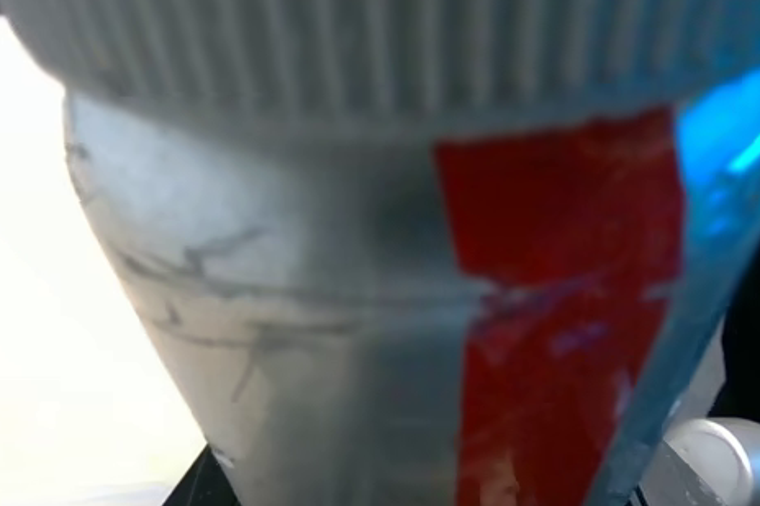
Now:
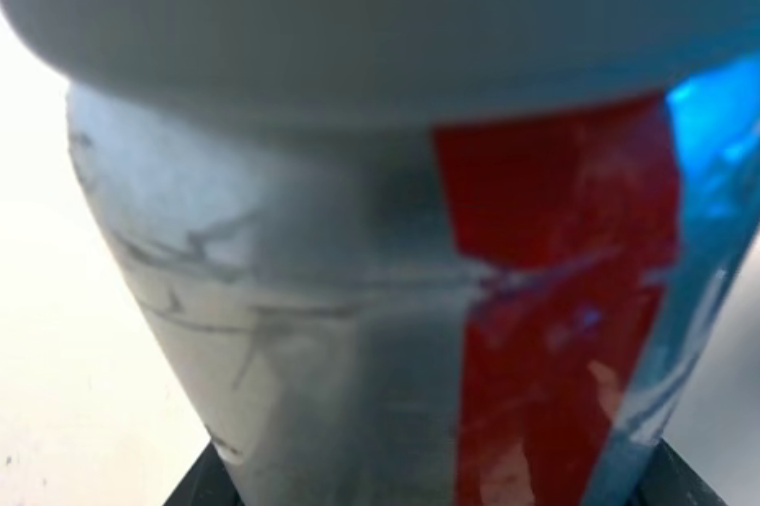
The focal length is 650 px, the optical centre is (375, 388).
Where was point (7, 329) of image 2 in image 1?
out of view
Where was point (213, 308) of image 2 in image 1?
moved
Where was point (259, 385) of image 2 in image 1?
moved
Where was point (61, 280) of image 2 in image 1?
out of view
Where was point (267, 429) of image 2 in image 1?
moved
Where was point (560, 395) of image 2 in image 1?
on the gripper
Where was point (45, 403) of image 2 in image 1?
out of view
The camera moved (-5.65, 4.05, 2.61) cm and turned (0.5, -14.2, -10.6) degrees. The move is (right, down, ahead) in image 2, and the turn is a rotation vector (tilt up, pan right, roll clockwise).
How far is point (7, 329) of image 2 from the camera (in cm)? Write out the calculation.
Same point in image 1: out of view, so can't triangulate
Depth by eye ≈ 28.9 cm
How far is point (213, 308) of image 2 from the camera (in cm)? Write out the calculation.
Same point in image 1: it moved, so can't triangulate
Depth by eye ≈ 5.6 cm
